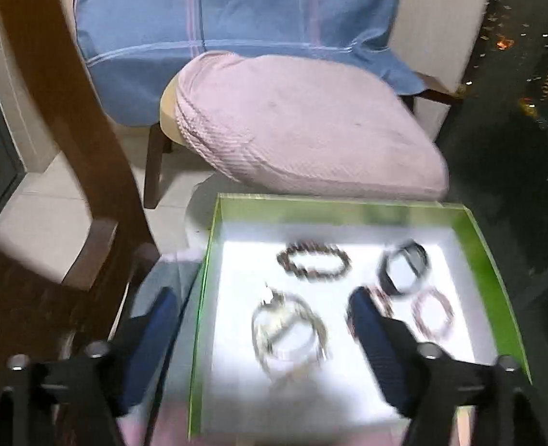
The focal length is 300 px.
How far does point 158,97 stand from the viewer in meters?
0.671

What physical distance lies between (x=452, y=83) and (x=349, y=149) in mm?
923

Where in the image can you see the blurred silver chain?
(288, 335)

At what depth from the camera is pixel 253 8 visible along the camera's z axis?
0.663m

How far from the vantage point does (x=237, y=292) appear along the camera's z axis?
0.924 feet

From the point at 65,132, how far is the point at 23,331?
121 millimetres

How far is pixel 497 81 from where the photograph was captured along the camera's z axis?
2.360 ft

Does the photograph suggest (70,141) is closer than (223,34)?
Yes

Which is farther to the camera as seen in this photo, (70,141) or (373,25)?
(373,25)

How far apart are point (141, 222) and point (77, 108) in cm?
11.4

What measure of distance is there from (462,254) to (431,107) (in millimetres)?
924

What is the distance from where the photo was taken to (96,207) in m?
0.195

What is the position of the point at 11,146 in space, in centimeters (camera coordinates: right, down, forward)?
(-100.3, -28.7, 77.5)

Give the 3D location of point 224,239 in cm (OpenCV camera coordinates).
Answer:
(-5.2, 1.8, 31.1)

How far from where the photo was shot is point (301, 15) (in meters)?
0.692

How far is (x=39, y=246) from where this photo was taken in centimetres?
72.3

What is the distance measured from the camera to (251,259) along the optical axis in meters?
0.306

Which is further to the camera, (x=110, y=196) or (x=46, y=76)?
(x=110, y=196)
